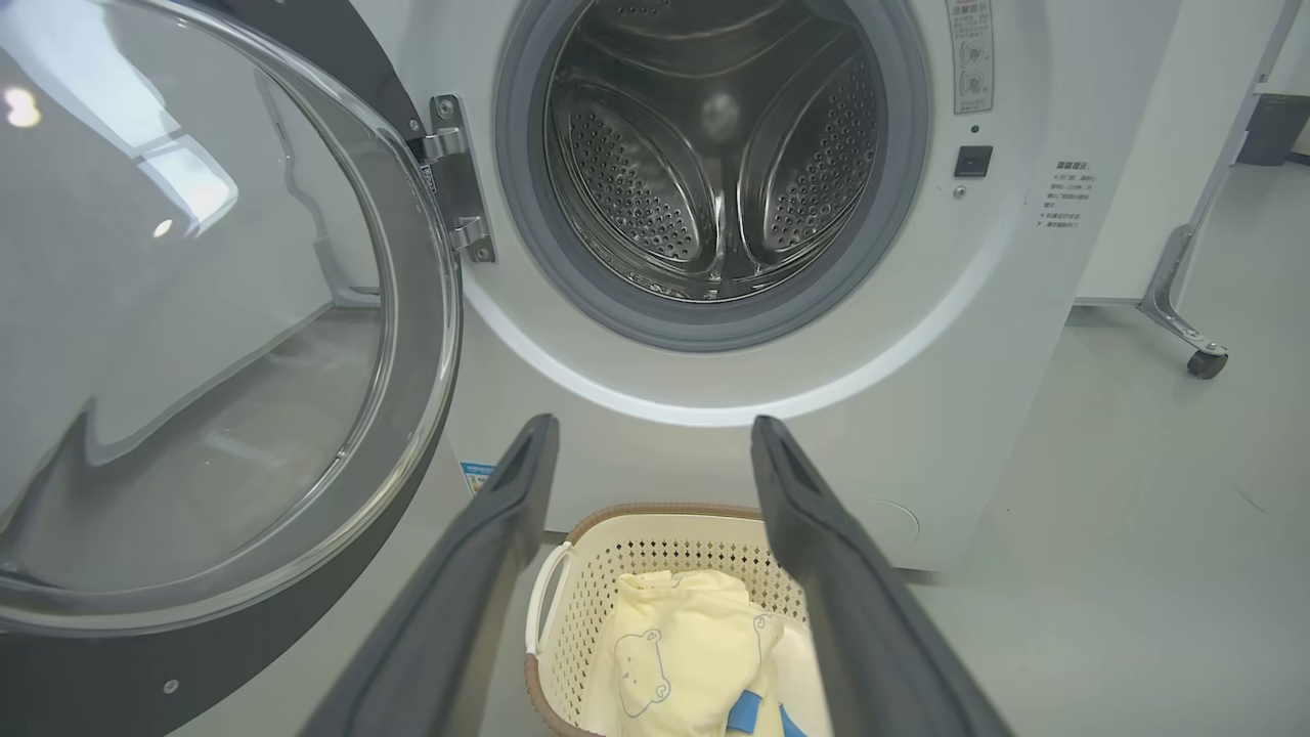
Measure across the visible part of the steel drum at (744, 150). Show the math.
Real size ≈ 25.2 cm
Endpoints: (548, 150), (876, 150)
Apparent size = 876 − 548 = 328 px
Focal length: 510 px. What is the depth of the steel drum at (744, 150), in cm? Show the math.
Distance = focal length × real size / apparent size = 510 × 25.2 / 328 = 39.2 cm
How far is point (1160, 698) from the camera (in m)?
0.450
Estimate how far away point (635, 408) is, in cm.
51.2
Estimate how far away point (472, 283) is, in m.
0.468
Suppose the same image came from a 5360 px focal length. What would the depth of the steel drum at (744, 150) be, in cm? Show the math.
Distance = focal length × real size / apparent size = 5360 × 25.2 / 328 = 411.8 cm
